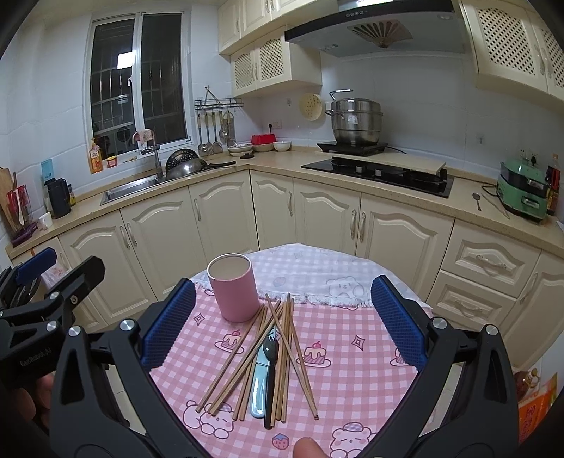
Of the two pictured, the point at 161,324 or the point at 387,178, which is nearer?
the point at 161,324

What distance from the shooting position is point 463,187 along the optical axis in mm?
749

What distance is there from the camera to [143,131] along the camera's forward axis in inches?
45.78

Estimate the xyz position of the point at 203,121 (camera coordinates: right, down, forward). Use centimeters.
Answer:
(-67.8, -80.7, 162.6)

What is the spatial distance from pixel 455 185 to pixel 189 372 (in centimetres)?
115.1

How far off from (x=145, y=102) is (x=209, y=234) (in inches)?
47.58

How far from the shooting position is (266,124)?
1.986m

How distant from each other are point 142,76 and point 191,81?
0.432 meters

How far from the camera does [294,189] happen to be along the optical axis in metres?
1.162

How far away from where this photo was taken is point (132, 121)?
4.251 ft

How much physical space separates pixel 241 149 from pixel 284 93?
24.48 inches

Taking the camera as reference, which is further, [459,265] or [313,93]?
[313,93]

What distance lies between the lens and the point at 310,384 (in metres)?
0.250

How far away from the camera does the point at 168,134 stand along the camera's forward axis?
1.546 metres

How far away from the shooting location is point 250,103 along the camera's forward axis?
1857 millimetres

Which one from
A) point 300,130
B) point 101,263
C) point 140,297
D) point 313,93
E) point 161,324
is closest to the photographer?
point 161,324

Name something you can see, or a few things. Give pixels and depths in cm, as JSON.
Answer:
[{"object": "chopsticks", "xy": [285, 364], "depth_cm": 28.5}]

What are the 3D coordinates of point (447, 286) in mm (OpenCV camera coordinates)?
(655, 279, 661)
